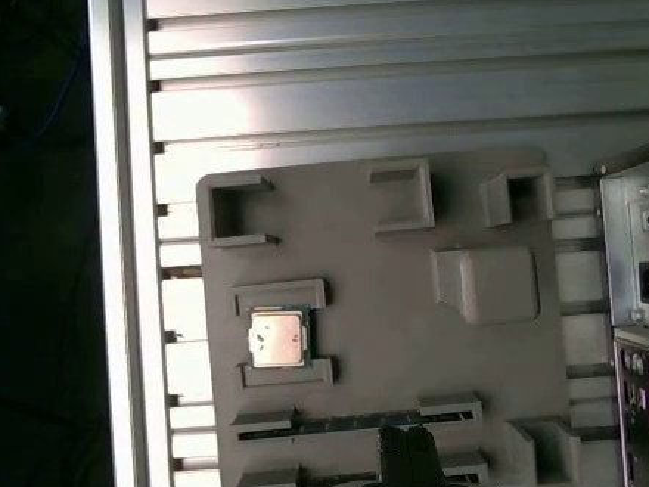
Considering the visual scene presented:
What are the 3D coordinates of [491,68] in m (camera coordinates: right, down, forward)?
(0.107, -0.112, 0.364)

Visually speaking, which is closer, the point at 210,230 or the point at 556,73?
the point at 210,230

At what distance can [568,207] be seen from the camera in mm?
360

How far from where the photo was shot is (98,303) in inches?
47.93

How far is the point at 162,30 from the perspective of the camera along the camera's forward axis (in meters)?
0.380

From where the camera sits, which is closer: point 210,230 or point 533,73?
point 210,230

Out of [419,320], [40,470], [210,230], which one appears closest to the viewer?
[210,230]

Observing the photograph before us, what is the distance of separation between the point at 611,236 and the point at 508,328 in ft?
0.279

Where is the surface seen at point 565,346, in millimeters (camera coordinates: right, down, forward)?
(151, 64, 358)

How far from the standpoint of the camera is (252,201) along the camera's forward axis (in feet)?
1.203

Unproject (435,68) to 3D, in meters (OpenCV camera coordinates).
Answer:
(0.071, -0.112, 0.367)

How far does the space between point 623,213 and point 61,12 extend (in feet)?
4.104

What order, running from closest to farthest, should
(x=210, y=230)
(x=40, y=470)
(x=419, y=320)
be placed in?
1. (x=210, y=230)
2. (x=419, y=320)
3. (x=40, y=470)

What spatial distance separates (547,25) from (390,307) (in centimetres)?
20.7

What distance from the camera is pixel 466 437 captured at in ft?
1.161

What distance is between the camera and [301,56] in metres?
0.373

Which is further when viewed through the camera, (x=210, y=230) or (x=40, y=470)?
(x=40, y=470)

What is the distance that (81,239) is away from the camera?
122.4 centimetres

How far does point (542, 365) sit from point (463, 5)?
0.233 meters

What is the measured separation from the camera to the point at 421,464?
125 mm

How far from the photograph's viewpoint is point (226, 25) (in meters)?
0.377

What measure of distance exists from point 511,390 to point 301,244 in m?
0.157

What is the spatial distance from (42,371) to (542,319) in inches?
44.68
